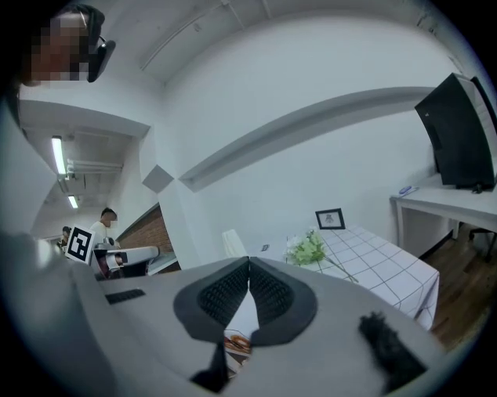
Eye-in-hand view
The scene depth at the vase near 233,241 is 372mm.
Along the camera's viewing axis, pixel 302,145 is 728mm out.
Taking the flowers near 305,250 as the reference, pixel 361,170 is farther away by 233mm.
From where the picture was taken, pixel 198,107 is about 855mm away.
Of pixel 231,218 and pixel 313,204, the camera is closer to pixel 313,204.
Relative to the camera, pixel 319,244 sits at a depth of 367mm.
